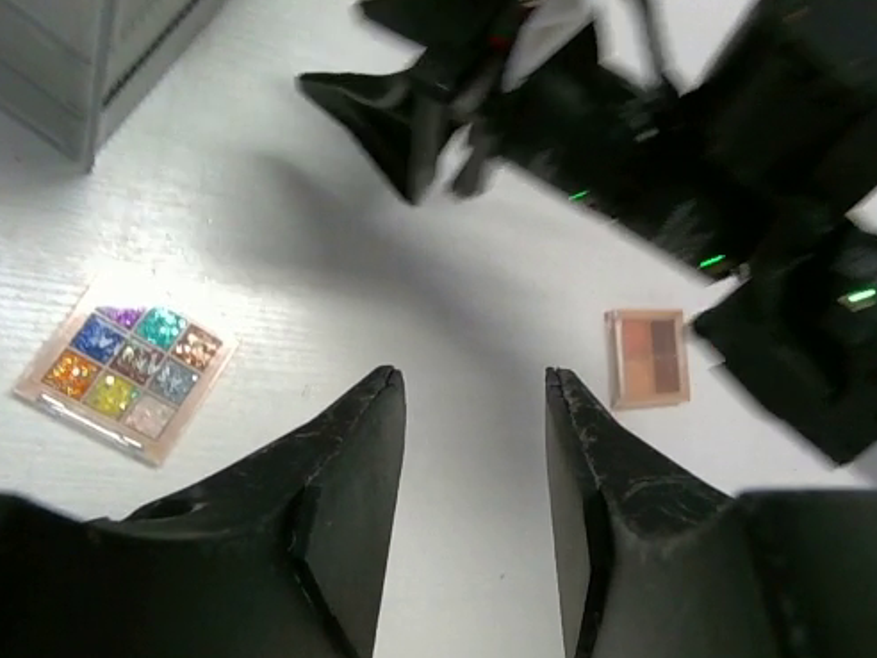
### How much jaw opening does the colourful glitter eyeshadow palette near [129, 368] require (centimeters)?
The true width of the colourful glitter eyeshadow palette near [129, 368] is 7.0 cm.

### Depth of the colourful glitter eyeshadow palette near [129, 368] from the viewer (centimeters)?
Seen from the camera, the colourful glitter eyeshadow palette near [129, 368] lies at a depth of 32.9 cm.

